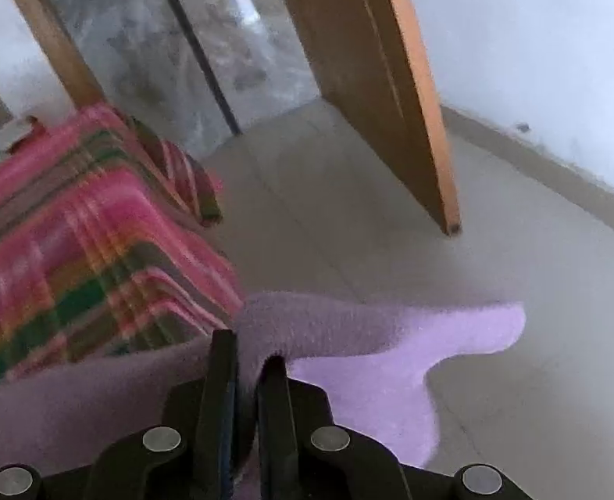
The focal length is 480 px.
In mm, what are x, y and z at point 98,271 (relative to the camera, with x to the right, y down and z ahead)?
(-134, 16, 292)

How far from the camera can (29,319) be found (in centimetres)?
27.9

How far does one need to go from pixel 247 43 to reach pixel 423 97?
1.08 m

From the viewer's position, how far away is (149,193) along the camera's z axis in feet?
1.33

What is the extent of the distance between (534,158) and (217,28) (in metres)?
1.24

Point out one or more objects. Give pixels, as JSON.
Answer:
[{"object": "purple garment", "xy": [5, 439]}]

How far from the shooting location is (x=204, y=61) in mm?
1745

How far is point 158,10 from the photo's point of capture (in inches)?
61.50

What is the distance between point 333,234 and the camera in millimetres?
1348

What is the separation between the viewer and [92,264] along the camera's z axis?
0.30 meters

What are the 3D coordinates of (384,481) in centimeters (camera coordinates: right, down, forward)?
(1.3, 3.6, 6.9)

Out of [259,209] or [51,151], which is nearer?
[51,151]

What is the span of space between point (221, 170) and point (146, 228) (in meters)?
1.53

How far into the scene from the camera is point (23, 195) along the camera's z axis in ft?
1.49

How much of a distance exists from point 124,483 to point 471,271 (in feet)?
3.62

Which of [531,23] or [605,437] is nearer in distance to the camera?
[605,437]

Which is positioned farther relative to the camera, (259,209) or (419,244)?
(259,209)

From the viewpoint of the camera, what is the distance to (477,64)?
1.21 metres
